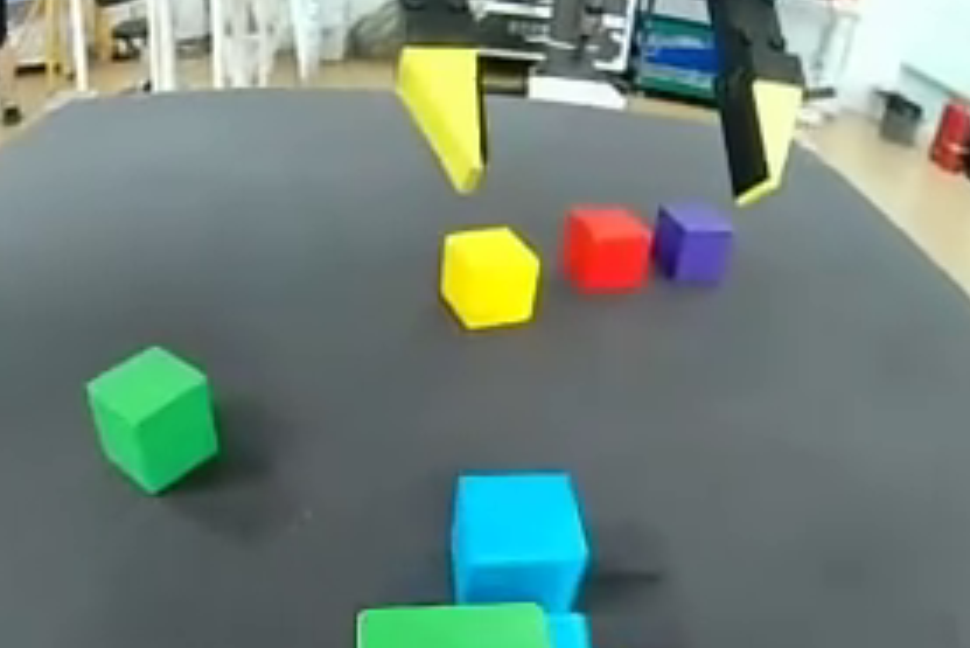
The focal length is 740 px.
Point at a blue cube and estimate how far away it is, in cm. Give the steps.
Position in the image: (516, 527)
Opposite edges: (453, 542), (586, 542)
Span in pixels = 586 - 453 = 133 px
Actual span ≈ 3.4 cm
Distance = focal length · actual span / span in pixels = 740 · 3.4 / 133 = 18.9 cm
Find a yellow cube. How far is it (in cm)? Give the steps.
Position in the image: (492, 267)
Opposite edges: (490, 229), (490, 327)
Span in pixels = 327 - 229 = 98 px
Actual span ≈ 4.2 cm
Distance = focal length · actual span / span in pixels = 740 · 4.2 / 98 = 31.7 cm
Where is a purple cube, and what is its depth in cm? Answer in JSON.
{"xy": [695, 232], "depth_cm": 35.0}
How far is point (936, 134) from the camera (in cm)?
375.2
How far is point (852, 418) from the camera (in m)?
0.29
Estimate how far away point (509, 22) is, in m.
3.33
